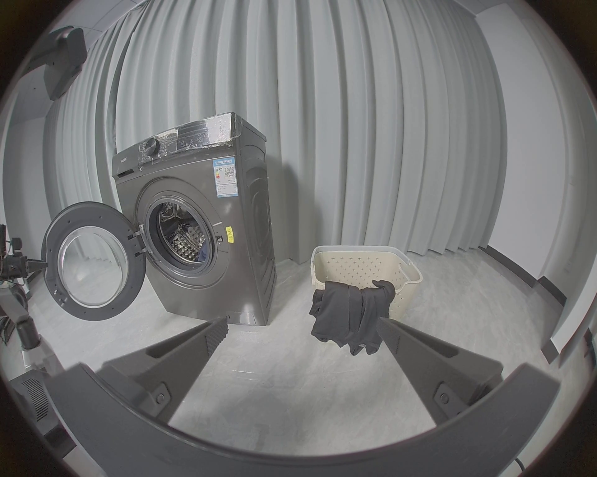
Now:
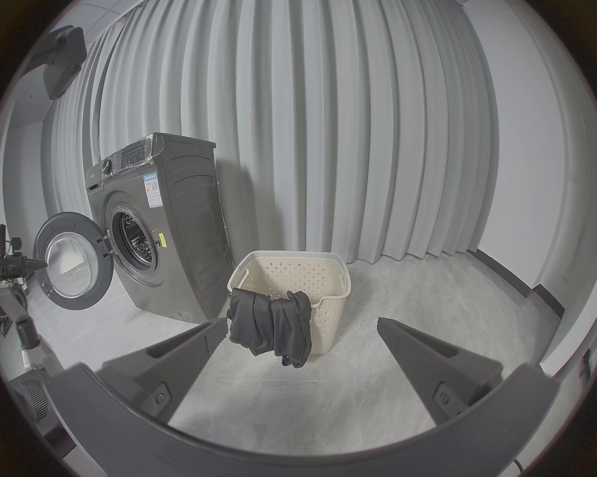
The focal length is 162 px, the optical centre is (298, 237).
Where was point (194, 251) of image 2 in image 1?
[257, 247]
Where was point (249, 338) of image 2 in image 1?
[339, 329]
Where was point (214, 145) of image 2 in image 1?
[265, 139]
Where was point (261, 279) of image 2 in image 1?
[321, 275]
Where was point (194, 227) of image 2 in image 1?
[257, 221]
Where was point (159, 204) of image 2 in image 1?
[234, 193]
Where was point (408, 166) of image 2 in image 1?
[434, 170]
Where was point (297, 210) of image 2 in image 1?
[338, 208]
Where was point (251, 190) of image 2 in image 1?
[295, 187]
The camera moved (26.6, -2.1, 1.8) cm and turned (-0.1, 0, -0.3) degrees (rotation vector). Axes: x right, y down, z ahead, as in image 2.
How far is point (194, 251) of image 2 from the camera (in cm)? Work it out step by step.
Match in image 1: (257, 247)
Lens distortion: too large to triangulate
Estimated depth ≈ 58.5 cm
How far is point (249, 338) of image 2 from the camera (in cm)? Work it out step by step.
Match in image 1: (339, 329)
Lens distortion: too large to triangulate
Estimated depth ≈ 42.1 cm
